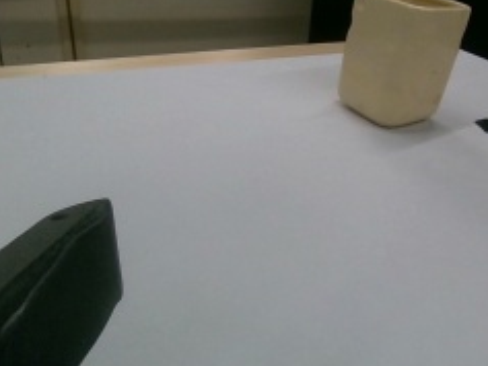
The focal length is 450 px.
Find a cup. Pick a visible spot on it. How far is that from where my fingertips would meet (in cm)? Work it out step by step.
Where the fingertips would meet: at (324, 214), depth ~ 11.4 cm
Cup: at (408, 23), depth ~ 36.3 cm
Ahead = object depth - fingertip depth = 36.3 - 11.4 = 24.9 cm
Right of the fingertips ~ 9.0 cm
Down from the fingertips ~ -13.9 cm
Total distance = sqrt(ahead**2 + right**2 + down**2) = sqrt(24.9**2 + 9.0**2 + (-13.9)**2) = 29.9 cm
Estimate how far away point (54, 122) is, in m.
0.344
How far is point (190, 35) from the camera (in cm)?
164.9
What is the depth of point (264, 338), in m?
0.204
